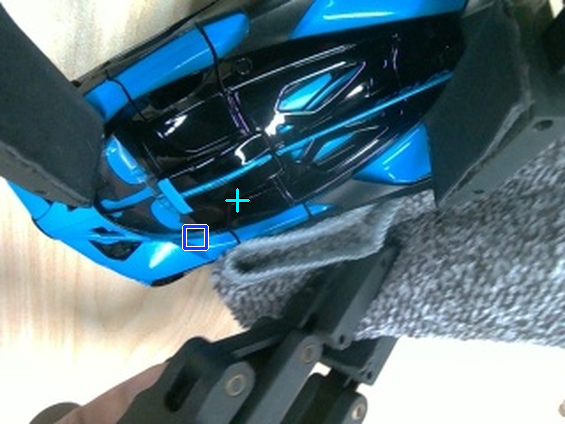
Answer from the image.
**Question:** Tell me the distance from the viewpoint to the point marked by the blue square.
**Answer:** about 0.123 m

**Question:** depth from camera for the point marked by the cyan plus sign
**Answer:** about 0.109 m

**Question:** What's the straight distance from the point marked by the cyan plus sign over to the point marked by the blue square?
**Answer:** about 0.024 m

